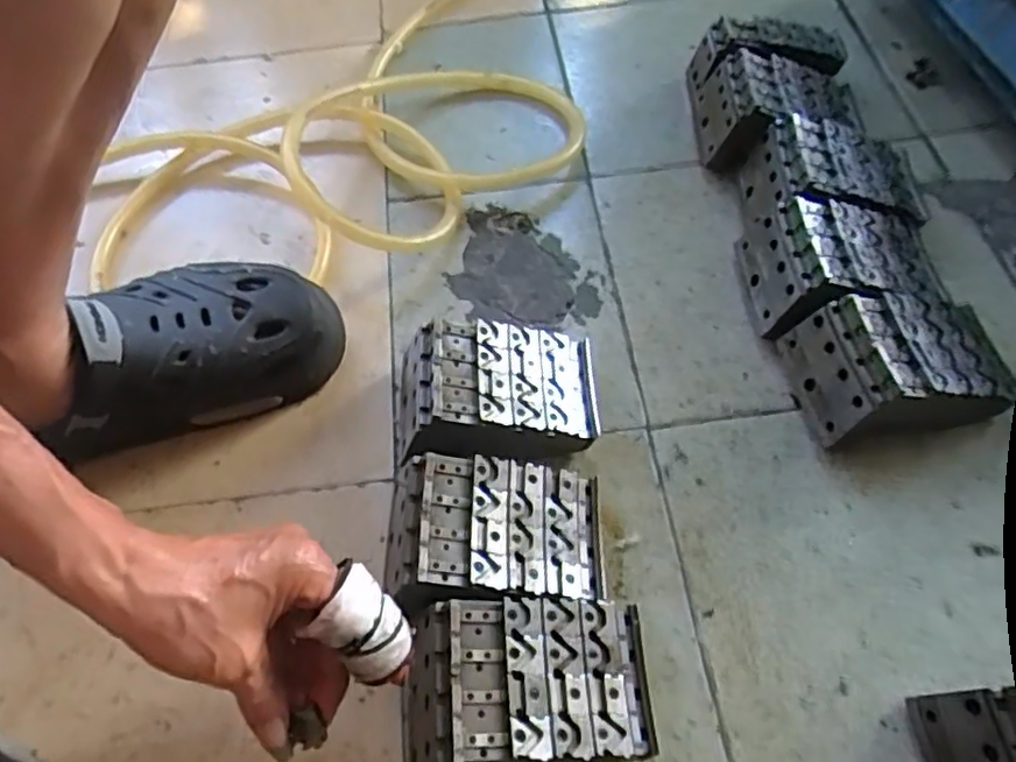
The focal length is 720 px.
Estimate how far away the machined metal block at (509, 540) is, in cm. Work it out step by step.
Edges: (387, 534), (601, 533)
True span ≈ 13.1 cm
Span in the image = √((601 - 387)² + (534 - 533)²) = 214 px
Distance = focal length × true span / span in the image = 720 × 13.1 / 214 = 44.1 cm
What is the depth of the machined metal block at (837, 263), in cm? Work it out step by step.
Edges: (741, 281), (918, 237)
True span ≈ 13.5 cm
Span in the image = √((918 - 741)² + (281 - 237)²) = 182 px
Distance = focal length × true span / span in the image = 720 × 13.5 / 182 = 53.4 cm
